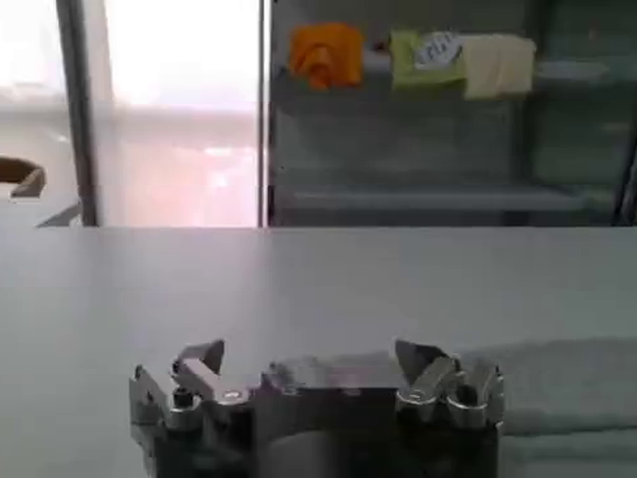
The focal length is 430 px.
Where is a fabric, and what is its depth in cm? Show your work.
Position in the image: (326, 46)
Endpoints: (290, 57), (362, 57)
Size in the image = 362 - 290 = 72 px
Actual size: about 17.9 cm
Depth = focal length * actual size / size in the image = 430 * 17.9 / 72 = 106.9 cm
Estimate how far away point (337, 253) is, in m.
0.531
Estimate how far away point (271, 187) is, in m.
1.053
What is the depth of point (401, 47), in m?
1.083
